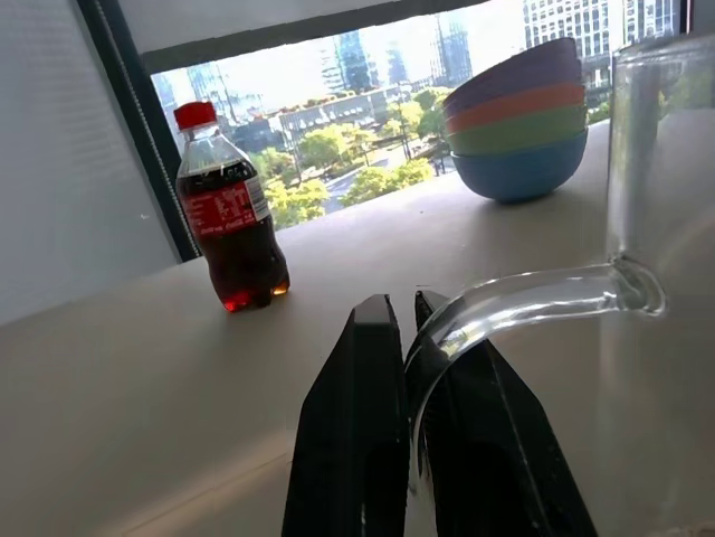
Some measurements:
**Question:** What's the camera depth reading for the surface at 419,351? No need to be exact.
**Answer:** About 8 cm

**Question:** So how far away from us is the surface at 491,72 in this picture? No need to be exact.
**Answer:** About 37 cm

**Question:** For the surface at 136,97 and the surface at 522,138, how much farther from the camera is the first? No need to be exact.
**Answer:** About 25 cm

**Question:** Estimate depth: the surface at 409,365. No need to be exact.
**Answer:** About 8 cm

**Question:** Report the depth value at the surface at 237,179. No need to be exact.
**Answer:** About 30 cm

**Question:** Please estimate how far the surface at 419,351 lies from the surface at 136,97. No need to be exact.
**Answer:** About 68 cm

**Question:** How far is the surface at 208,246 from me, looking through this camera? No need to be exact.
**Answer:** About 31 cm

